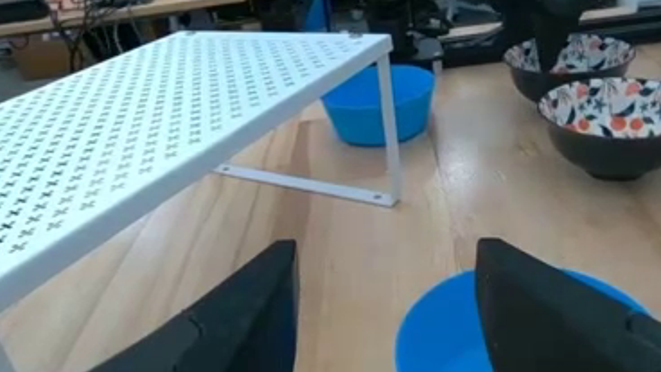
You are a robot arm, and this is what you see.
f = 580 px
Seen from the camera, which is farther off, pixel [61, 180] or pixel [435, 4]?
pixel [435, 4]

How long would a straight line from pixel [266, 22] to pixel [239, 279] be? Report lengths in cm.
201.9

Pixel [97, 274] further away than pixel [11, 230]? Reply YES or NO.
YES

